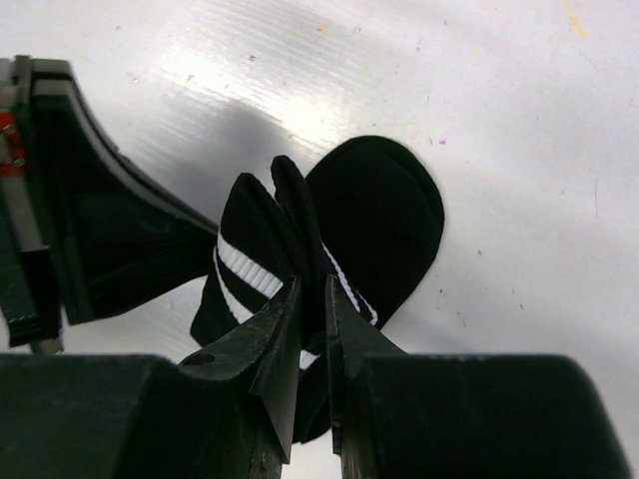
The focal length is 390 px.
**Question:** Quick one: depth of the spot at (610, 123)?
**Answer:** 21.6 cm

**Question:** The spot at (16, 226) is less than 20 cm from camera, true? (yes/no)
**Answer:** yes

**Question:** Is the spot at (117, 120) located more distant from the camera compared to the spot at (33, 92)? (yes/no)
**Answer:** yes

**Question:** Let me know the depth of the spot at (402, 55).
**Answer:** 22.5 cm

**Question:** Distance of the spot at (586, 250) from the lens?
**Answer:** 22.1 cm

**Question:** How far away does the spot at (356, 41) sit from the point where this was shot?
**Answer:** 22.7 cm

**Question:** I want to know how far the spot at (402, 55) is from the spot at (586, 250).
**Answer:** 15.4 cm

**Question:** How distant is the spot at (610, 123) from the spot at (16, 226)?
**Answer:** 28.1 cm

